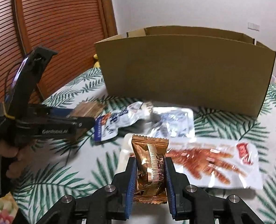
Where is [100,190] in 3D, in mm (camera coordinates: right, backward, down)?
(-23, -74, 46)

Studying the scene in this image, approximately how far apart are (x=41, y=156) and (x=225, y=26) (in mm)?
2054

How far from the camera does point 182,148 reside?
153 mm

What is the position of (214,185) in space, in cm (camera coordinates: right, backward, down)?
(7.3, -11.0, 7.0)

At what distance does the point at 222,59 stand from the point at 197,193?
178 mm

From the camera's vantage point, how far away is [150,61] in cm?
22.1

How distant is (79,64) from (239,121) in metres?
0.994

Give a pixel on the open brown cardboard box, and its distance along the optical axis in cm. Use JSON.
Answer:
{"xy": [186, 70], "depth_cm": 20.4}

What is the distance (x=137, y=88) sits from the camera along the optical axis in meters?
0.270

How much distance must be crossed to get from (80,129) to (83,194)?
106mm

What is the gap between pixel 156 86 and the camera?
0.247 meters

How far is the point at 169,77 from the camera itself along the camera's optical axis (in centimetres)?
22.4

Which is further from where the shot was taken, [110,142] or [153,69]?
[153,69]

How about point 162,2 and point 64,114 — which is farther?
point 162,2

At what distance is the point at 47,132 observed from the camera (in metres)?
0.141

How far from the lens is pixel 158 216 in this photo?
0.360 feet

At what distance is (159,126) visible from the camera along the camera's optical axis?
195 millimetres

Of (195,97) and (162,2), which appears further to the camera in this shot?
(162,2)
